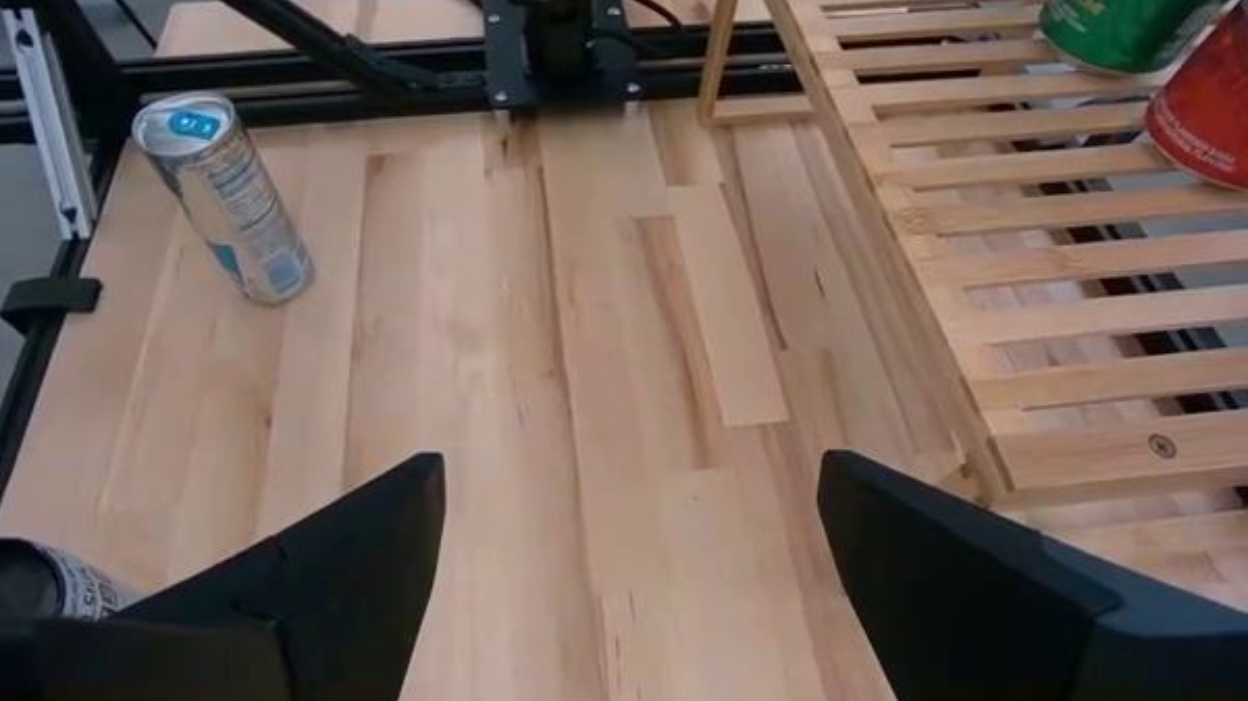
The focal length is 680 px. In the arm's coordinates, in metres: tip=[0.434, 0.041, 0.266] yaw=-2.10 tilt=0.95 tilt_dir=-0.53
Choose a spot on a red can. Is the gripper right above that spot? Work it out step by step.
Red can: at (1199, 107)
Where the gripper would land: (599, 697)
Offset right in the picture ≈ 0.245 m
Offset up in the picture ≈ 0.194 m
Picture right, in the arm's axes = (cos(yaw), sin(yaw)) = (cos(-2.10), sin(-2.10)) = (-0.505, -0.863)
Picture up, in the arm's axes = (-sin(yaw), cos(yaw)) = (0.863, -0.505)
Move = offset right · picture right + offset up · picture up = 0.245 · (-0.505, -0.863) + 0.194 · (0.863, -0.505) = (0.044, -0.309) m
Goal = tip + move = (0.434, 0.041) + (0.044, -0.309) = (0.478, -0.268) m
Length of the move = √(0.044² + (-0.309)²) = 0.312 m
Lined up (within 0.02 m)? 0.312 ≥ 0.02, so no
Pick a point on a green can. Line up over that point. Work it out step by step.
Green can: at (1120, 26)
Where the gripper would land: (599, 697)
Offset right in the picture ≈ 0.234 m
Offset up in the picture ≈ 0.248 m
Picture right, in the arm's axes = (cos(yaw), sin(yaw)) = (cos(-2.10), sin(-2.10)) = (-0.505, -0.863)
Picture up, in the arm's axes = (-sin(yaw), cos(yaw)) = (0.863, -0.505)
Move = offset right · picture right + offset up · picture up = 0.234 · (-0.505, -0.863) + 0.248 · (0.863, -0.505) = (0.096, -0.327) m
Goal = tip + move = (0.434, 0.041) + (0.096, -0.327) = (0.530, -0.286) m
Length of the move = √(0.096² + (-0.327)²) = 0.341 m
Lined up to begin with (within 0.02 m)? 0.341 ≥ 0.02, so no
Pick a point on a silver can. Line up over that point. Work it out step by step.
Silver can: at (192, 138)
Where the gripper would land: (599, 697)
Offset right in the picture ≈ -0.212 m
Offset up in the picture ≈ 0.244 m
Picture right, in the arm's axes = (cos(yaw), sin(yaw)) = (cos(-2.10), sin(-2.10)) = (-0.505, -0.863)
Picture up, in the arm's axes = (-sin(yaw), cos(yaw)) = (0.863, -0.505)
Move = offset right · picture right + offset up · picture up = -0.212 · (-0.505, -0.863) + 0.244 · (0.863, -0.505) = (0.318, 0.060) m
Goal = tip + move = (0.434, 0.041) + (0.318, 0.060) = (0.752, 0.101) m
Length of the move = √(0.318² + 0.060²) = 0.324 m
Lined up to begin with (within 0.02 m)? 0.324 ≥ 0.02, so no
